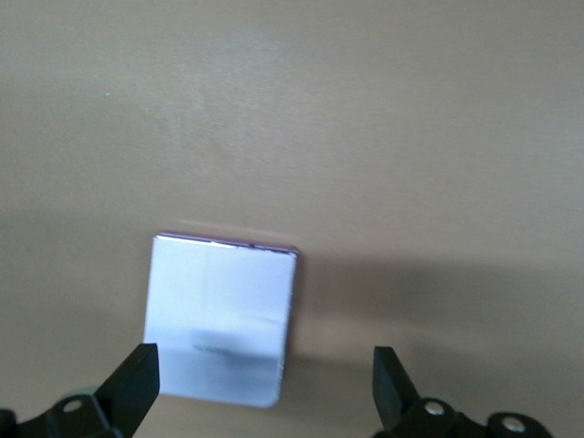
Which of these two is further from the camera: the spot at [398, 397], the spot at [121, 352]? the spot at [121, 352]
In this picture, how far from the camera is the spot at [129, 47]? about 8.0 inches
How far away does the spot at [151, 187] sit from the point where this was shot? about 8.1 inches
If I drew a straight line from the spot at [159, 231] to the spot at [121, 352], how long would it be? about 3.0 inches
camera to the spot at [91, 147] distance pls about 8.1 inches
how far away is the spot at [159, 231] from the camera in this shot about 8.1 inches
Looking at this photo, what's the depth of the spot at [432, 339]? about 7.7 inches
